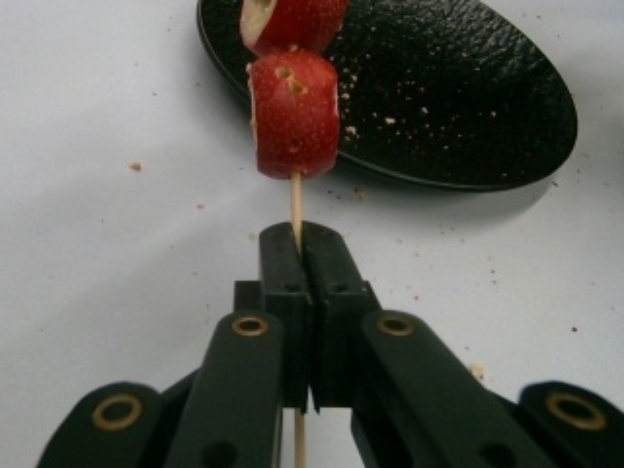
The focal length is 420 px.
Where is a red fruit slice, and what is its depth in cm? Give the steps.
Location: (293, 77)
Edges: (290, 51), (299, 169)
Size in pixels = √((299 − 290)² + (169 − 51)²) = 118 px
Actual size ≈ 2.6 cm
Depth = focal length × actual size ÷ size in pixels = 420 × 2.6 ÷ 118 = 9.3 cm
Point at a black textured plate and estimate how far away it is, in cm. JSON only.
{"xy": [457, 102], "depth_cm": 23.1}
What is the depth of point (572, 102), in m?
0.227
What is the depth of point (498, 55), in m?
0.257
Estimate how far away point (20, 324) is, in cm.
13.1
